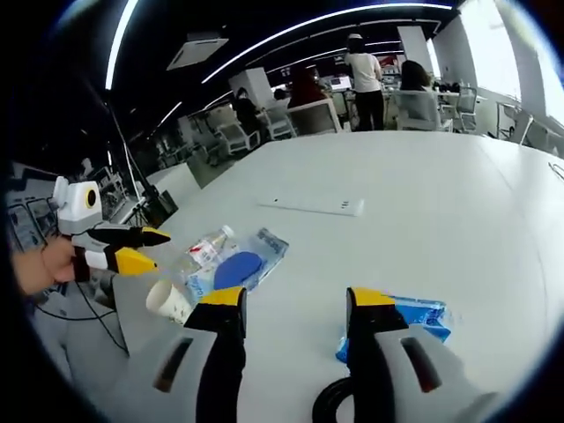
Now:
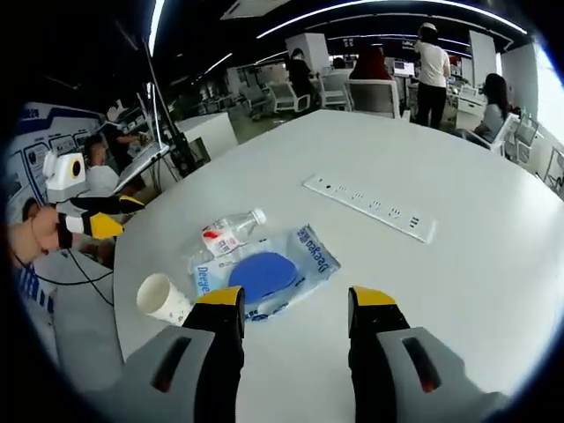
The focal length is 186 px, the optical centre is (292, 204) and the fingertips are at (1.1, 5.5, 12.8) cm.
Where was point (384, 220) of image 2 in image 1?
[320, 210]
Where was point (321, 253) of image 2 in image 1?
[274, 241]
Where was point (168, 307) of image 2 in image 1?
[173, 299]
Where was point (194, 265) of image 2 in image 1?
[187, 275]
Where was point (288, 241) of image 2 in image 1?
[251, 242]
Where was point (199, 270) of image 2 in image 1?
[191, 277]
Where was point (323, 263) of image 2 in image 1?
[277, 247]
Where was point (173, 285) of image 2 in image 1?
[174, 286]
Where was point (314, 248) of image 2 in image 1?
[269, 239]
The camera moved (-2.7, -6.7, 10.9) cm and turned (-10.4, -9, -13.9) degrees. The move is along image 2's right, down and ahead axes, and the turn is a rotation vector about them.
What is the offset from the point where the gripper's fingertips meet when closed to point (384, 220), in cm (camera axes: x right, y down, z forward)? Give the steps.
In image 1: (320, 210)
Lens distortion: small
Corrected for the turn = (320, 210) rotated by (10.4, 9, 13.9) degrees = (353, 186)
Parallax in y = 186 - 220 = -34 px
Pixels from centre = 186 - 204 = -18 px
Depth = (focal length * move down - pixels from centre * move ahead) / parallax = (186 * (-6.7) - (-18) * 10.9) / (-34) = (-1246.2 - (-196.2)) / (-34) = -1050 / (-34) = 30.9 cm
Right of the camera ≈ 16.7 cm
Down from the camera ≈ 2.9 cm
From the fingertips = (right, down, depth) - fingertips = (16.7, 2.9, 30.9) - (1.1, 5.5, 12.8) = (15.6, -2.6, 18.1) cm
Between the fingers? no
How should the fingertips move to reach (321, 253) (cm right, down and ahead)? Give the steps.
In image 1: (274, 241)
Lens distortion: small
Corrected for the turn = (274, 241) rotated by (10.4, 9, 13.9) degrees = (299, 205)
Parallax in y = 205 - 253 = -48 px
Pixels from centre = 205 - 204 = 1 px
Depth = (focal length * move down - pixels from centre * move ahead) / parallax = (186 * (-6.7) - 1 * 10.9) / (-48) = (-1246.2 - 10.9) / (-48) = -1257.1 / (-48) = 26.2 cm
Right of the camera ≈ 4.1 cm
Down from the camera ≈ 7.1 cm
From the fingertips = (right, down, depth) - fingertips = (4.1, 7.1, 26.2) - (1.1, 5.5, 12.8) = (3.0, 1.6, 13.4) cm
Between the fingers? no
